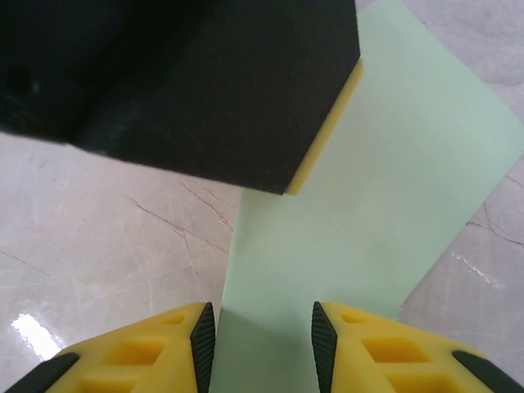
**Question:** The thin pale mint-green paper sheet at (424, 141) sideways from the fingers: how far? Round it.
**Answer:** About 3 in right.

